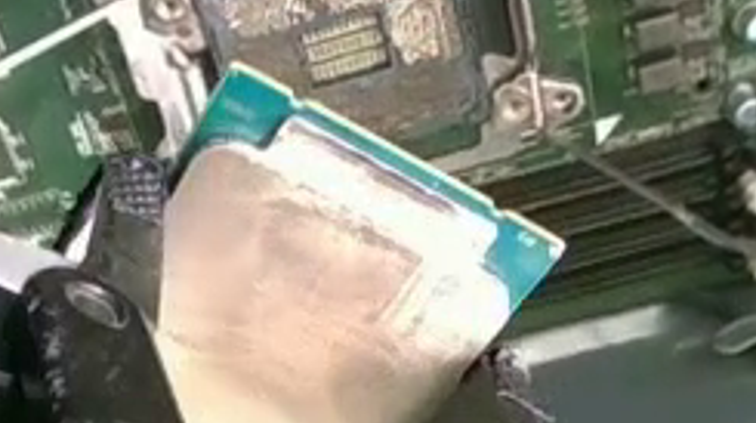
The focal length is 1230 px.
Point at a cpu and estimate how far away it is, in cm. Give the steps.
Location: (319, 307)
Endpoints: (163, 224), (452, 388)
Size in the image = sqrt((452 - 163)^2 + (388 - 224)^2) = 332 px
Actual size: about 4.1 cm
Distance from the camera = focal length * actual size / size in the image = 1230 * 4.1 / 332 = 15.2 cm
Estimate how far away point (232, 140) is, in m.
0.134
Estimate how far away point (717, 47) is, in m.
0.282
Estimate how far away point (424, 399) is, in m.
0.152
